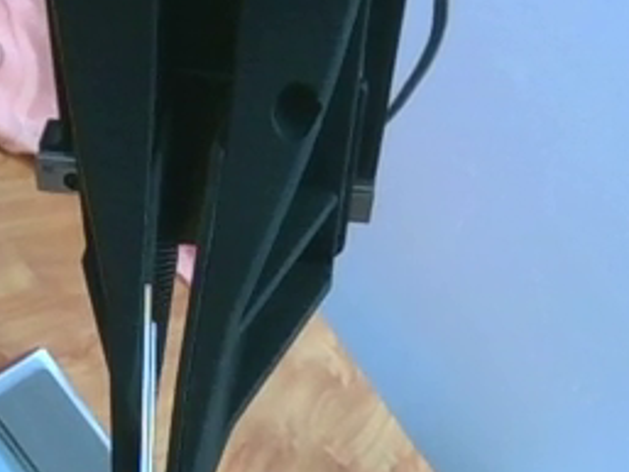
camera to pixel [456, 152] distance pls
It's 82.9 centimeters away.
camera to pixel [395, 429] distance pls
It's 79.2 centimeters away.
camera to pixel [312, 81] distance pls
It's 19.1 centimeters away.
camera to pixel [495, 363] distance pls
It's 84.3 centimeters away.
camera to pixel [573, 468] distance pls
It's 84.3 centimeters away.
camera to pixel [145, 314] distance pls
It's 19.5 centimeters away.
